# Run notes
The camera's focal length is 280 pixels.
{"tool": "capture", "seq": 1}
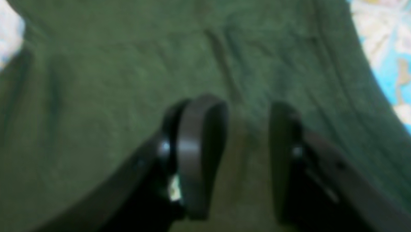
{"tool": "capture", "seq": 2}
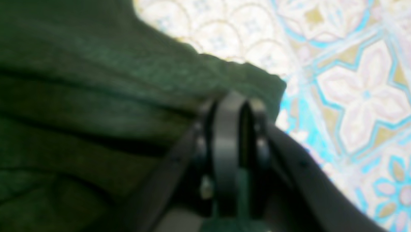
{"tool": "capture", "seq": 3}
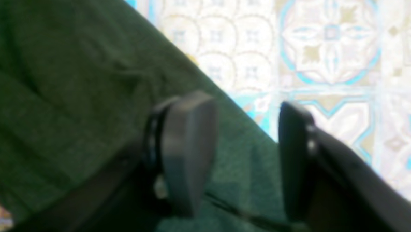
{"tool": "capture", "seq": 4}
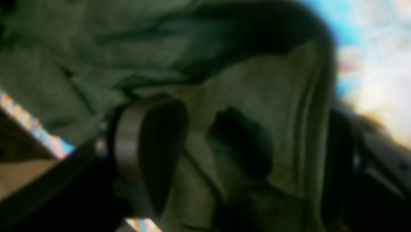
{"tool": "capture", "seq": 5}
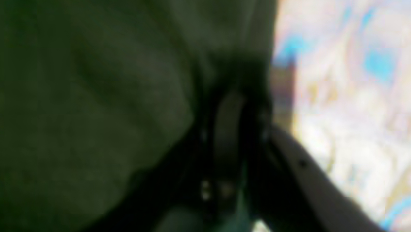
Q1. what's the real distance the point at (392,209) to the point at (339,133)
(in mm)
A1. 43 mm

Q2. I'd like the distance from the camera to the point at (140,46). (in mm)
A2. 112 mm

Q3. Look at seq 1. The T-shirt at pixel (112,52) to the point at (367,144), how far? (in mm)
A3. 206 mm

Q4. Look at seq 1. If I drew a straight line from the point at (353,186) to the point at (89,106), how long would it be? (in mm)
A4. 238 mm

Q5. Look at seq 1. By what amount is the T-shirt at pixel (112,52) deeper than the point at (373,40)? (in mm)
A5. 100 mm

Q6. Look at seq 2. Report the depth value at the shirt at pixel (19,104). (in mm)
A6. 173 mm

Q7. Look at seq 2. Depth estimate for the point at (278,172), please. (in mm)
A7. 80 mm

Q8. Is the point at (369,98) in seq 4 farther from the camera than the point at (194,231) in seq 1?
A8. no

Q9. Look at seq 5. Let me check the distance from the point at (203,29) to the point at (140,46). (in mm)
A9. 26 mm

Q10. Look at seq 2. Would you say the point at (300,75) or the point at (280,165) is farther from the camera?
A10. the point at (300,75)

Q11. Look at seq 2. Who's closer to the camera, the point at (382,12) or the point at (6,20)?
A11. the point at (6,20)

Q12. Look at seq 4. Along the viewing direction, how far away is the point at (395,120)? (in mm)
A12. 99 mm

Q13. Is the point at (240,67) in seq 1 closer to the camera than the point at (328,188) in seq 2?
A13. no

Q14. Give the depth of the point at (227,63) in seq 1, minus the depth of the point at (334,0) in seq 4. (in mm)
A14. 87 mm

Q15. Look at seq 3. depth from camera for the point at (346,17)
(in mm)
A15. 224 mm

